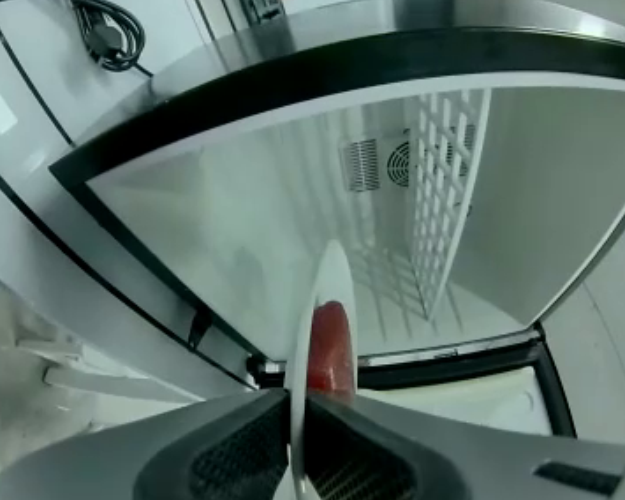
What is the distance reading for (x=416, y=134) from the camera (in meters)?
0.294

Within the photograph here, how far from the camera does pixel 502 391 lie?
30.5 cm

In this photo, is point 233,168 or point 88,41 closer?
point 88,41

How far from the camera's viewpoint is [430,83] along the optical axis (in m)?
0.105

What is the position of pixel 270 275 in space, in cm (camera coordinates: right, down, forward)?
(-7.0, 4.3, 43.6)

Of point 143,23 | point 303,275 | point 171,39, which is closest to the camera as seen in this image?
point 143,23

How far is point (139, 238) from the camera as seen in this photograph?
18.1cm

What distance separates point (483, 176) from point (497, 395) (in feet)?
1.065

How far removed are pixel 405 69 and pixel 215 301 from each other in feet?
0.854

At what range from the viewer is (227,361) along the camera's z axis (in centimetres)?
36.4

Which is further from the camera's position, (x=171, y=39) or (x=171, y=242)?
(x=171, y=39)

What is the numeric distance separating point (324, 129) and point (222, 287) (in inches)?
9.27

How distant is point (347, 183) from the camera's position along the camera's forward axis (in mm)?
402

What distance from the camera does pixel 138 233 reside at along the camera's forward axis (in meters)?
0.178

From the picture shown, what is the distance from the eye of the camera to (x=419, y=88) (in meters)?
0.107

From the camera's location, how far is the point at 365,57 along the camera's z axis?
0.098 meters

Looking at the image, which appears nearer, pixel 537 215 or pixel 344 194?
pixel 537 215

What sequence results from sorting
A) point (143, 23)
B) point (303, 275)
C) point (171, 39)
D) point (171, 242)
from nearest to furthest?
point (171, 242), point (143, 23), point (171, 39), point (303, 275)

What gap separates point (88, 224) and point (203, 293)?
12.3 cm

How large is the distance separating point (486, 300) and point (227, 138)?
44.0 cm

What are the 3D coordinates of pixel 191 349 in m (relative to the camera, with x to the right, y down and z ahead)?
(-0.146, 0.121, 0.292)

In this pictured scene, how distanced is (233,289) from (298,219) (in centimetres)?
19.2

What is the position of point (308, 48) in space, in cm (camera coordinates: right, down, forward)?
(0.0, -8.5, 9.7)
